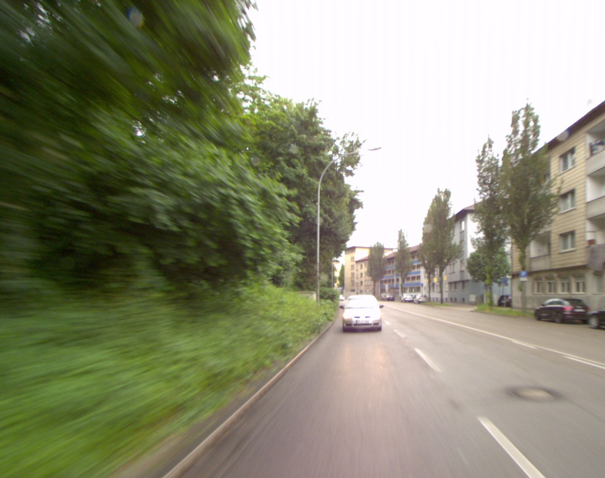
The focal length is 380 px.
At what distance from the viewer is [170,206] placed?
8049mm

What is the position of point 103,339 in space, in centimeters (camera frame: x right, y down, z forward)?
(-247, 132, 527)

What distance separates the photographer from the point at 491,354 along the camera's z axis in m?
9.71

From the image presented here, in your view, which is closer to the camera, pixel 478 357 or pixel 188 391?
pixel 188 391

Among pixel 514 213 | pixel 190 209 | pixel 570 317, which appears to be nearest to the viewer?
pixel 190 209

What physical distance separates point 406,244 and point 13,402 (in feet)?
250

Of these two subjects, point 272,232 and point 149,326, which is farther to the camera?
point 272,232

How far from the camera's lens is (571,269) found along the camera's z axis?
23.9 metres

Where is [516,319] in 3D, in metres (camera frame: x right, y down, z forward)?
(14.78, 5.34, 23.51)

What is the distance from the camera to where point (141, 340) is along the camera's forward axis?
201 inches

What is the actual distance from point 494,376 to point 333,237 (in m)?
29.9

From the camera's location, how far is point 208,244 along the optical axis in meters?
9.39

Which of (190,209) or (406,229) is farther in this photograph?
(406,229)

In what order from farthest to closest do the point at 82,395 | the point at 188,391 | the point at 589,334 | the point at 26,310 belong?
the point at 589,334
the point at 26,310
the point at 188,391
the point at 82,395

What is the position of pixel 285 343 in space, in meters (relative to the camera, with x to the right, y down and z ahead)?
(-0.35, 2.52, 9.11)

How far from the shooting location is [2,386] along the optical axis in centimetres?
395

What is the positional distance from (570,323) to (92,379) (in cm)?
2080

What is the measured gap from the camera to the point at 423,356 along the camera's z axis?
390 inches

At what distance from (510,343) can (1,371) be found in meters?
12.9

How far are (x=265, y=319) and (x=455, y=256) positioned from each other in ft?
133

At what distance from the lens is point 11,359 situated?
4.22 meters

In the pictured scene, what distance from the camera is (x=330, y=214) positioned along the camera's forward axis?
122 ft

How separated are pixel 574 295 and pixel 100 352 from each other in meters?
28.9
